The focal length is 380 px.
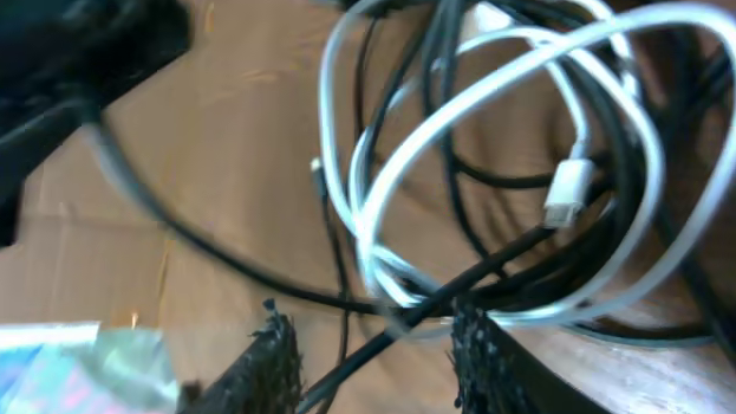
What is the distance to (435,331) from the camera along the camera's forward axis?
180mm

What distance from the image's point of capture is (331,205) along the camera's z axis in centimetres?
27.4

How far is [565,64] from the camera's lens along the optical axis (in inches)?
5.23

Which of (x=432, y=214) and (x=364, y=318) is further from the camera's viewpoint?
(x=364, y=318)

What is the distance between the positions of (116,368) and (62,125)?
875 millimetres

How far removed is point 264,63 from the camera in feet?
1.46

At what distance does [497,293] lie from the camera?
135 millimetres

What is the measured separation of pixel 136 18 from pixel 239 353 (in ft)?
1.21

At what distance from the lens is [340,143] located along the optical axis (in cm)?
27.6

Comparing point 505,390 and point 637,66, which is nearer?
point 505,390

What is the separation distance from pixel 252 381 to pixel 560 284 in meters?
0.11

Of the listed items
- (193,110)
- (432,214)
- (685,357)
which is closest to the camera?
(685,357)

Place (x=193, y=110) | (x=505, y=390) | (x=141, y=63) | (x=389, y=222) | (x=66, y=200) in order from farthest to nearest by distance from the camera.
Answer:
(x=193, y=110) → (x=66, y=200) → (x=389, y=222) → (x=141, y=63) → (x=505, y=390)

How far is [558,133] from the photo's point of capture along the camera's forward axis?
145 millimetres

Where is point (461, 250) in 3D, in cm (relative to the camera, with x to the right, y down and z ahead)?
(4.2, 2.0, 17.5)

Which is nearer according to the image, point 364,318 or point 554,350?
point 554,350

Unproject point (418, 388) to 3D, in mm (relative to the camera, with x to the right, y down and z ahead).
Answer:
(24, 87, 185)

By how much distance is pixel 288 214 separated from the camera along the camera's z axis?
33.0 cm

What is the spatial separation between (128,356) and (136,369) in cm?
3.5

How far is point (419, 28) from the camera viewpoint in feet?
0.72

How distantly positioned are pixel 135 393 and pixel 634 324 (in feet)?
3.10

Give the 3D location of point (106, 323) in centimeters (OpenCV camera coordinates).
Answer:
(-51.2, 22.8, 73.7)

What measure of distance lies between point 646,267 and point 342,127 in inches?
8.10
